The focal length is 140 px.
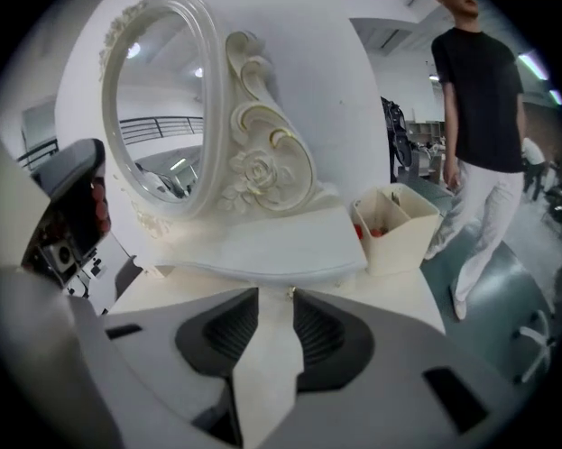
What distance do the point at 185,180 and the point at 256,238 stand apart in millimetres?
248

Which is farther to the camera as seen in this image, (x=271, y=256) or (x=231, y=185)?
(x=231, y=185)

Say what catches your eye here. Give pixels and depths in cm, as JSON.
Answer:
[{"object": "raised shelf", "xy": [266, 247], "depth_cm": 20.4}]

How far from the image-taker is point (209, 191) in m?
0.256

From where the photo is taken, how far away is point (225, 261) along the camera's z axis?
20.8cm

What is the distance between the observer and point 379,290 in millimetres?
173

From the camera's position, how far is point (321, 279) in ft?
0.460

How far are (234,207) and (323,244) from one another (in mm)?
200

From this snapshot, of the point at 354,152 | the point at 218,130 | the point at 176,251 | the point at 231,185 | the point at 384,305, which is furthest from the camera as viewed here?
the point at 176,251

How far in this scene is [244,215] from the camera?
11.38 inches

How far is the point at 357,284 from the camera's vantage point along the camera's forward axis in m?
0.194

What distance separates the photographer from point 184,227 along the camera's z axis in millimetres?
367

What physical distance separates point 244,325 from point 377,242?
0.177 m

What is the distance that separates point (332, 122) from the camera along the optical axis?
7.41 inches

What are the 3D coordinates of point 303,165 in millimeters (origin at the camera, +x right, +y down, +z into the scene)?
(35, -93, 202)

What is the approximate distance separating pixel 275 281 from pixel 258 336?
0.348 feet

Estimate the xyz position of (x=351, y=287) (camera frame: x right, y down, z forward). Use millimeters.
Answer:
(109, 97, 187)
